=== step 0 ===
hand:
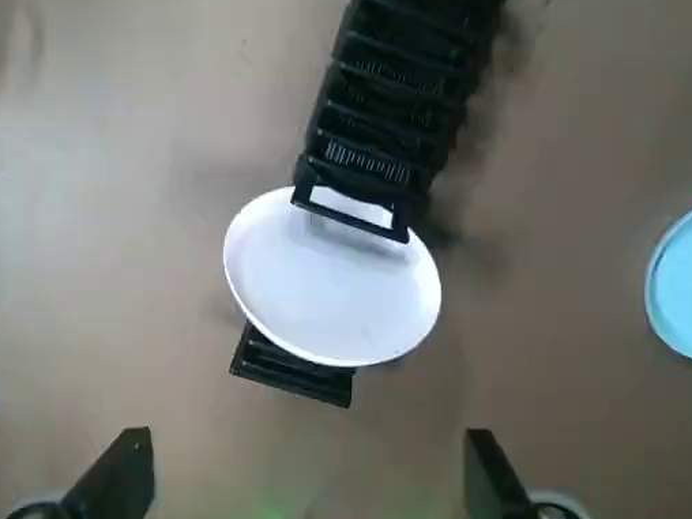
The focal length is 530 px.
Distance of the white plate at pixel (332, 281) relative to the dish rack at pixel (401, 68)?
Roughly 7.4 inches

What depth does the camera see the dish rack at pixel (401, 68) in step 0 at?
Roughly 17.1 inches

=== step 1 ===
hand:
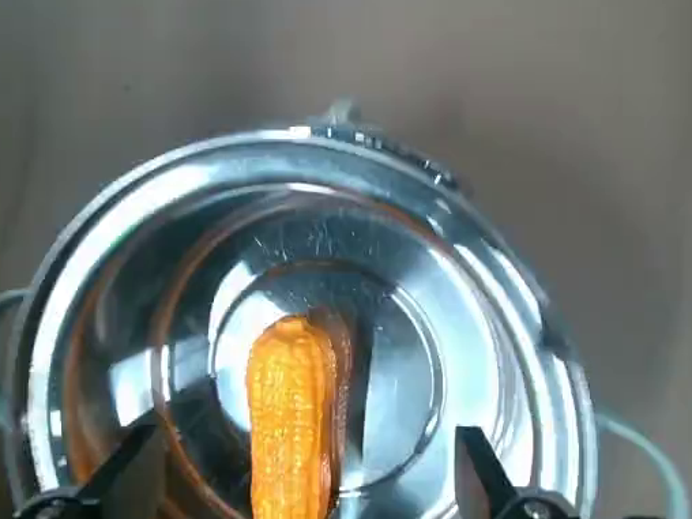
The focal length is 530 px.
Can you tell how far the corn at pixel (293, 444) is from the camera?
Roughly 10.1 inches

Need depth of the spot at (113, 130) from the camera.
Roughly 14.2 inches

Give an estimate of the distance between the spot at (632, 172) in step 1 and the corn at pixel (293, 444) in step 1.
Roughly 9.4 inches

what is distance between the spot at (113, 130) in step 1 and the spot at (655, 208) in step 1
Roughly 13.7 inches

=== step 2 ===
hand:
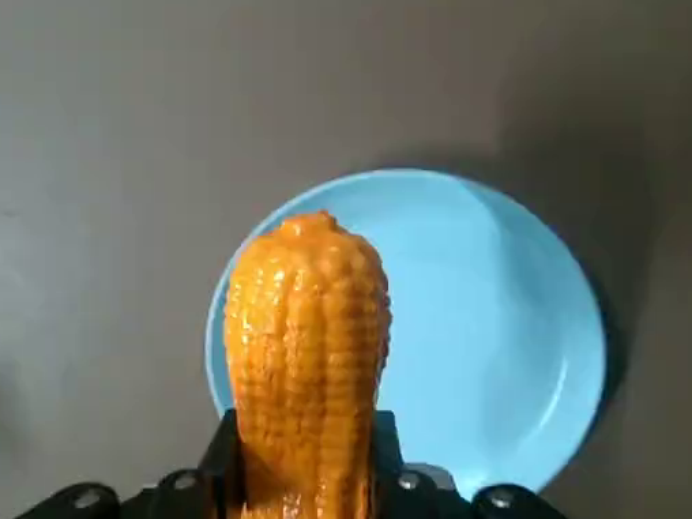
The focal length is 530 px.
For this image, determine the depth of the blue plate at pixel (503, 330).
Roughly 9.9 inches

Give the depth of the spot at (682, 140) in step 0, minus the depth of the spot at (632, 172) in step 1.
7.3 inches

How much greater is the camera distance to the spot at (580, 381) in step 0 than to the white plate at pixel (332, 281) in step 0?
Roughly 4.9 inches

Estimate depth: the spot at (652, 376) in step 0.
Roughly 22.6 inches

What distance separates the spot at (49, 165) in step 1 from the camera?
Roughly 14.6 inches

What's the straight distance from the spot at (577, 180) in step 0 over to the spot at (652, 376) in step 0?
Roughly 9.6 inches

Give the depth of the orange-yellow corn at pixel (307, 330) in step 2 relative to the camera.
Roughly 4.7 inches

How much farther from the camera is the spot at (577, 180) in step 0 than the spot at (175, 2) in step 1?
6.0 inches

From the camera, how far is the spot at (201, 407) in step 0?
Roughly 23.5 inches

